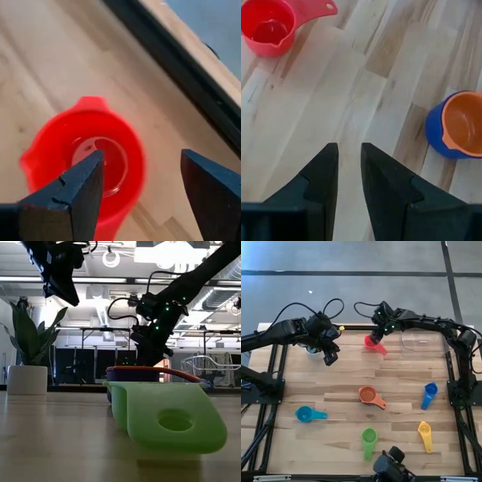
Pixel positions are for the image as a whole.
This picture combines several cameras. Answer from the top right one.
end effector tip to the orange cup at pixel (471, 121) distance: 12 inches
